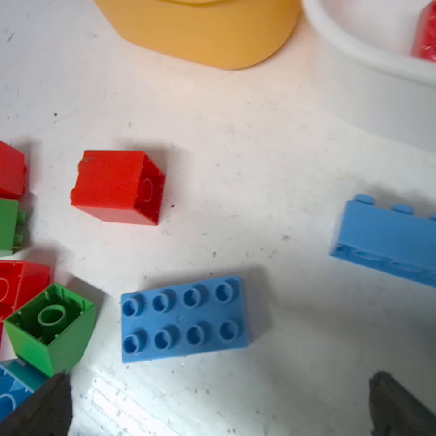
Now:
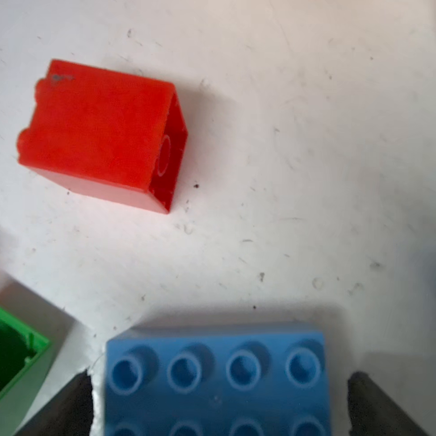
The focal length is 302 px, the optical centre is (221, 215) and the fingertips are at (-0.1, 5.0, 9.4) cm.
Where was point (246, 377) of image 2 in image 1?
[192, 302]
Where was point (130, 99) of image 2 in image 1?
[123, 163]
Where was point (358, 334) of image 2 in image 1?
[276, 281]
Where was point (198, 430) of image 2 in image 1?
[167, 333]
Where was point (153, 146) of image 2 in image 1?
[136, 185]
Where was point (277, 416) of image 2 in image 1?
[210, 321]
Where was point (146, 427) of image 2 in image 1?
[141, 335]
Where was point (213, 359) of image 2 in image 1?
[176, 295]
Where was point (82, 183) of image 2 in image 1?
[104, 213]
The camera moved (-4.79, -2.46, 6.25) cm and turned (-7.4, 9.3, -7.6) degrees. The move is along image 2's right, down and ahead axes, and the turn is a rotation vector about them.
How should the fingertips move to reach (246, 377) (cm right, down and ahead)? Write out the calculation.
Same point in image 1: (192, 302)
Lens distortion: small
Without the rotation = (192, 302) rotated by (7.4, -9.3, 7.6) degrees = (134, 255)
Disparity in y = 255 − 377 = -122 px
Pixels from centre = 255 − 215 = 40 px
Depth = (focal length × move down − pixels from centre × move ahead) / disparity = (302 × (-2.46) − 40 × 6.25) / (-122) = (-742.92 − 250) / (-122) = -992.92 / (-122) = 8.1 cm
Right of the camera ≈ 0.7 cm
Down from the camera ≈ 4.1 cm
Offset = (right, down, depth) − fingertips = (0.7, 4.1, 8.1) − (-0.1, 5.0, 9.4) = (0.8, -0.9, -1.3) cm
Between the fingers? maybe
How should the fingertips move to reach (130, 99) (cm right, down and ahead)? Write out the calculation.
Same point in image 1: (123, 163)
Lens distortion: small
Without the rotation = (123, 163) rotated by (7.4, -9.3, 7.6) degrees = (72, 99)
Disparity in x = 72 − 130 = -58 px
Pixels from centre = 72 − 221 = -149 px
Depth = (focal length × move right − pixels from centre × move ahead) / disparity = (302 × (-4.79) − (-149) × 6.25) / (-58) = (-1446.58 − (-931.25)) / (-58) = -515.33 / (-58) = 8.9 cm
Right of the camera ≈ -2.7 cm
Down from the camera ≈ -3.2 cm
Offset = (right, down, depth) − fingertips = (-2.7, -3.2, 8.9) − (-0.1, 5.0, 9.4) = (-2.6, -8.2, -0.5) cm
Between the fingers? no
